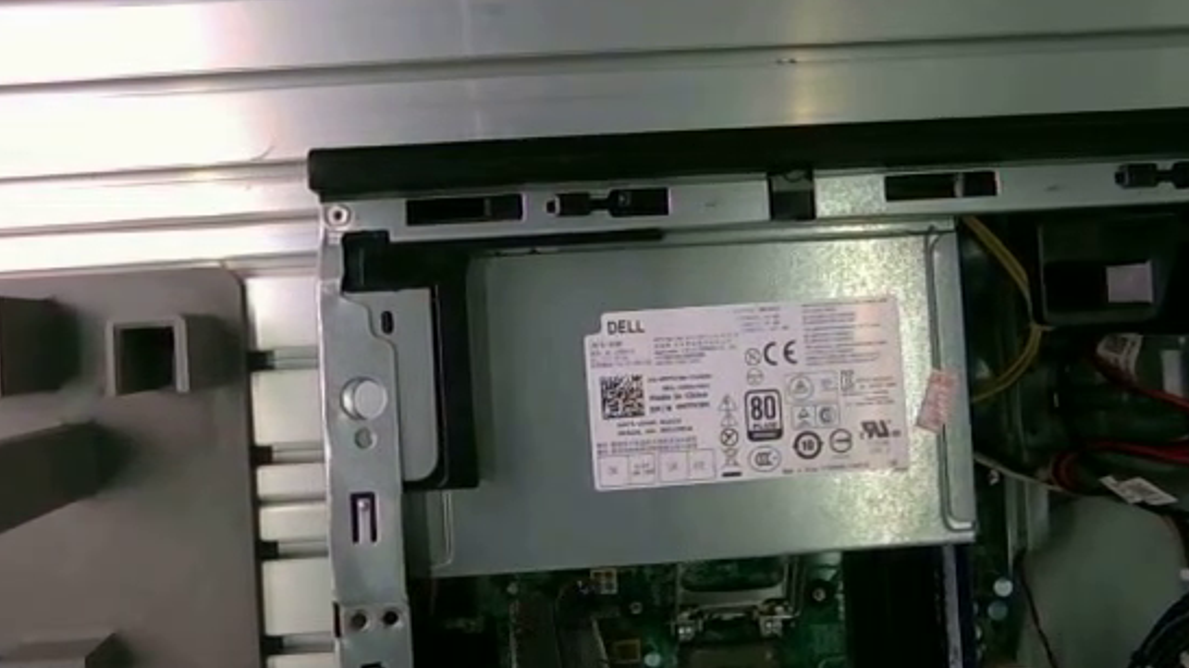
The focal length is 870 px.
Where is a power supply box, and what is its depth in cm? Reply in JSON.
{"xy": [719, 392], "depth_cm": 20.8}
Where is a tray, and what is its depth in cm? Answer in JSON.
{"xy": [199, 568], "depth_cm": 35.6}
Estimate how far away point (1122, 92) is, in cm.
37.3
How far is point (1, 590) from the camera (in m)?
0.353
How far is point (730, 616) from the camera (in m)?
0.344
